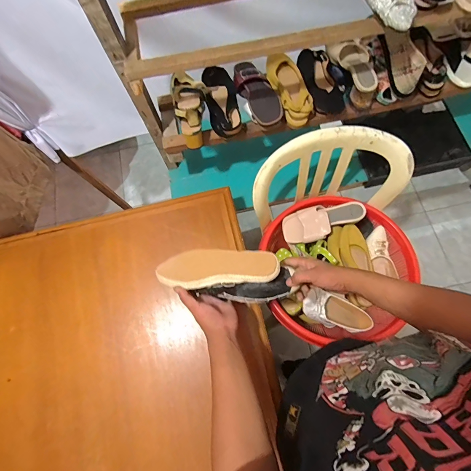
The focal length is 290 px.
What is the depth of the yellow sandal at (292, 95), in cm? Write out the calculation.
Endpoints: (273, 54), (305, 125)
Real size ≈ 20.8 cm
Size in pixels = √((305 - 273)² + (125 - 54)²) = 78 px
Distance from the camera = focal length × real size / size in pixels = 290 × 20.8 / 78 = 77.3 cm
